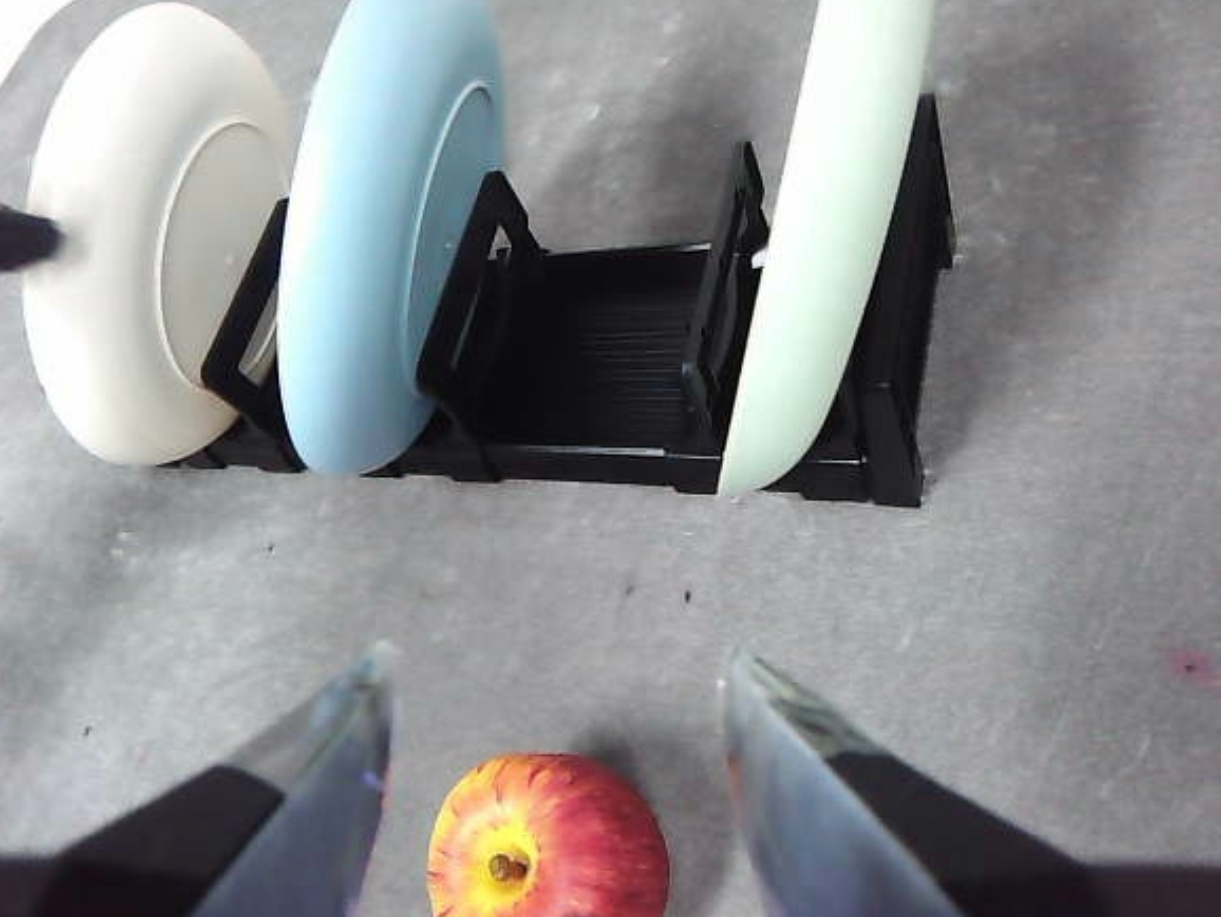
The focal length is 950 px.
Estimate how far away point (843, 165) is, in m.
0.208
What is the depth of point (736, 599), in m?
0.353
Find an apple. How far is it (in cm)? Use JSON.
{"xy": [548, 856], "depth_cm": 27.1}
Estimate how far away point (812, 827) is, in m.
0.101
